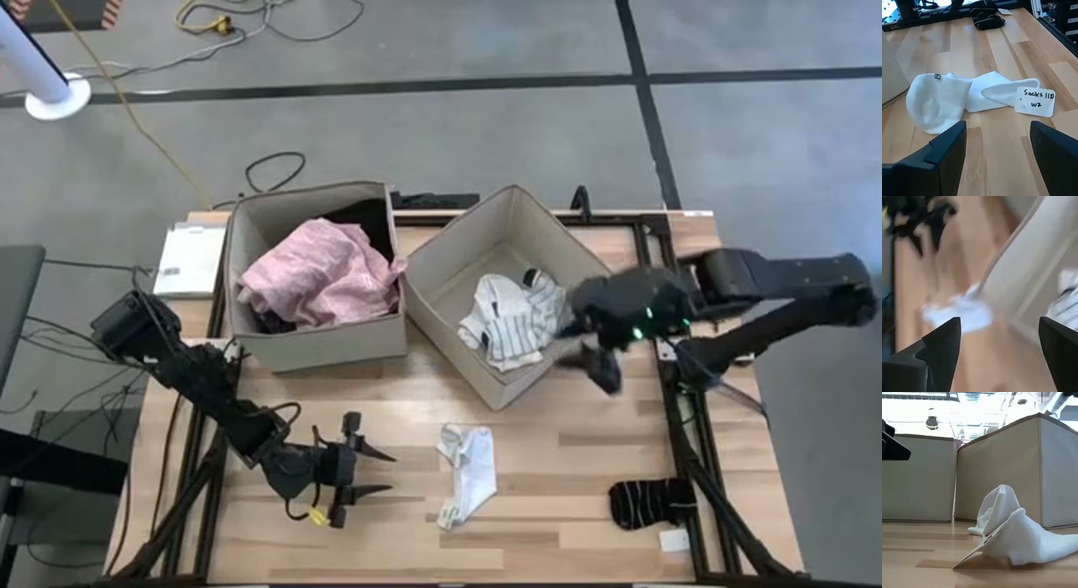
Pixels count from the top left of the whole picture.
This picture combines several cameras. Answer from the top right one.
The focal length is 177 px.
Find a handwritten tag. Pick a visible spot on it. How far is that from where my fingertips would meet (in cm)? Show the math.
Where the fingertips would meet: pixel (998, 130), depth ≈ 11.0 cm
Handwritten tag: pixel (1036, 102), depth ≈ 22.3 cm
Ahead = object depth - fingertip depth = 22.3 - 11.0 = 11.3 cm
Right of the fingertips ≈ 5.8 cm
Down from the fingertips ≈ -1.6 cm
Total distance = sqrt(ahead^2 + right^2 + down^2) = sqrt(11.3^2 + 5.8^2 + (-1.6)^2) = 12.8 cm
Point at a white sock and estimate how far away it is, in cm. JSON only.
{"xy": [942, 103], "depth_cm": 22.4}
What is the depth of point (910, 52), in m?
0.416
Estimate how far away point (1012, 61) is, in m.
0.326
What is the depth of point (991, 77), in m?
0.277
